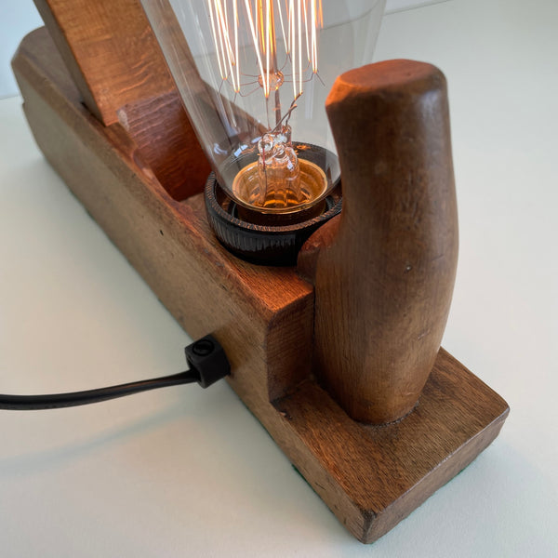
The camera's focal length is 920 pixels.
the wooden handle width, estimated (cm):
4.7
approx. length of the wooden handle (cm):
12.0
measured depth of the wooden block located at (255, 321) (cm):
34.1
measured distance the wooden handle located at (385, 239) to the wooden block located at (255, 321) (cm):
6.6
